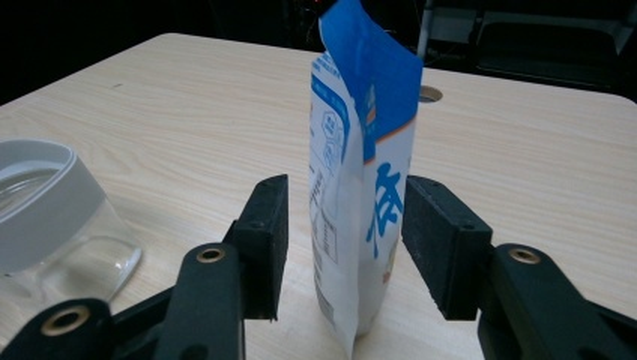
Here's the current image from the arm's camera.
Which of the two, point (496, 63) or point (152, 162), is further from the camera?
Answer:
Point (496, 63)
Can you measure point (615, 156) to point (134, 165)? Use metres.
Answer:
Around 0.506 m
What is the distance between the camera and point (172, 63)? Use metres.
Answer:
Around 0.553 m
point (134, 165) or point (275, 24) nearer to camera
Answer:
Point (134, 165)
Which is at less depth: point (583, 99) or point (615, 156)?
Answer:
Point (615, 156)
